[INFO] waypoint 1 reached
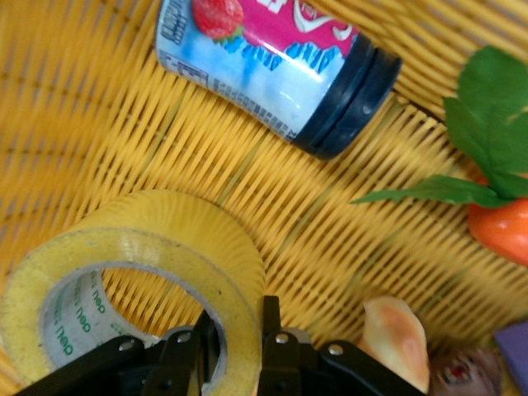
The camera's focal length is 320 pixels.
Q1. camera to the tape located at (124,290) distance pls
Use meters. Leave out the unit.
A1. 0.198

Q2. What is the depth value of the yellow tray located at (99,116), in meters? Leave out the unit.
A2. 0.161

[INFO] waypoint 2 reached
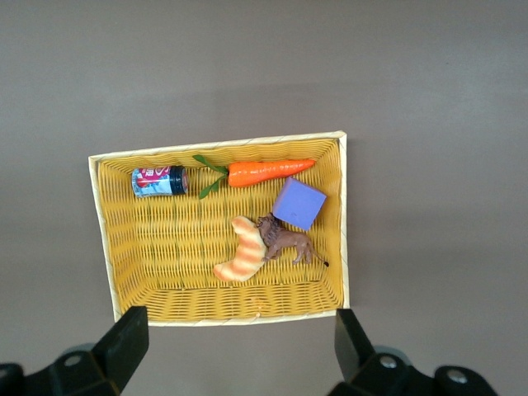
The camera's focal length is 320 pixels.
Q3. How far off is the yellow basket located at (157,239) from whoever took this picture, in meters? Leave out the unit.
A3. 0.563

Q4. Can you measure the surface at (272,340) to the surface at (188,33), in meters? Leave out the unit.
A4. 0.551

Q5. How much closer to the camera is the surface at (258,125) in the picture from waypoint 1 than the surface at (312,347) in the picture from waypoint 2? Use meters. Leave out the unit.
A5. 0.424

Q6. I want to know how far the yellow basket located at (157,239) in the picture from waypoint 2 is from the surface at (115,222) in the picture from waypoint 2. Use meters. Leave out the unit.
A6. 0.078

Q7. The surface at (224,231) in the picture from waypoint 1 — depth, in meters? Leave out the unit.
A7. 0.152

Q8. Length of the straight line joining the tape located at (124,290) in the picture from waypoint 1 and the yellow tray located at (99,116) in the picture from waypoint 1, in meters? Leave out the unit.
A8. 0.105

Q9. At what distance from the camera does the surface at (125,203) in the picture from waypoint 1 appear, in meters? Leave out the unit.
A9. 0.143

